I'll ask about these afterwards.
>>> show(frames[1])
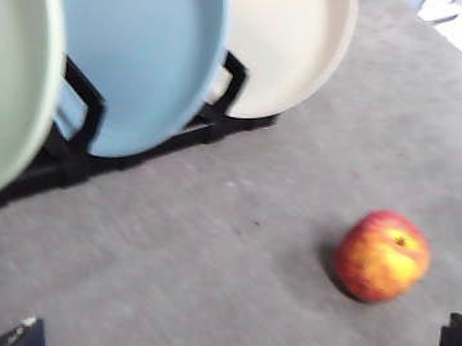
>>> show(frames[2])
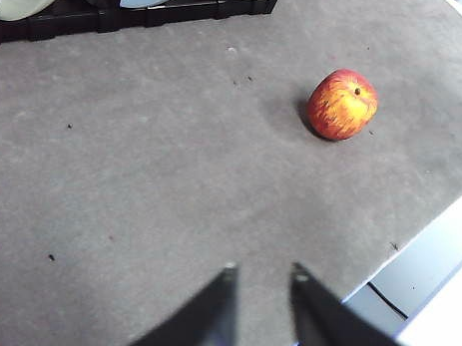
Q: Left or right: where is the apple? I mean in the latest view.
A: Right
